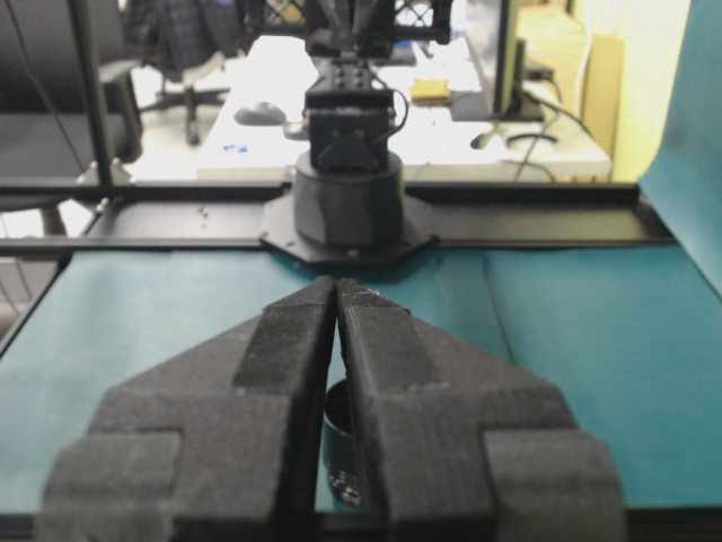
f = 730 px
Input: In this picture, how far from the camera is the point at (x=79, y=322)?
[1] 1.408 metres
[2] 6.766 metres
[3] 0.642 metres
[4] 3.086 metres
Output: 3
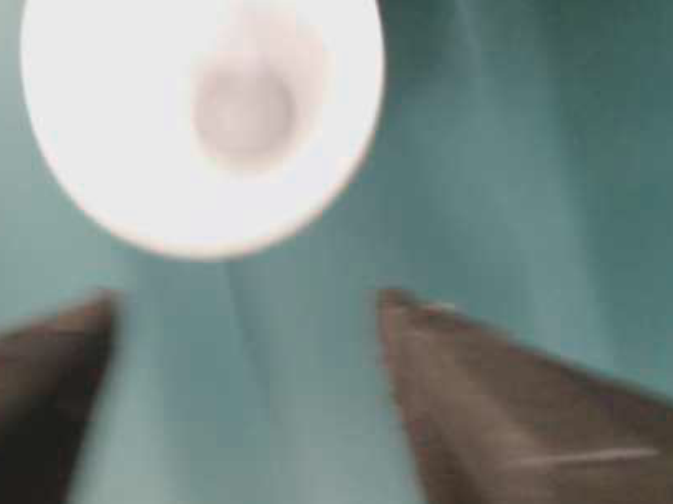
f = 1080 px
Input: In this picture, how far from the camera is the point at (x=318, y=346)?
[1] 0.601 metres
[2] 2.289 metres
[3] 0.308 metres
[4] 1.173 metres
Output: 3
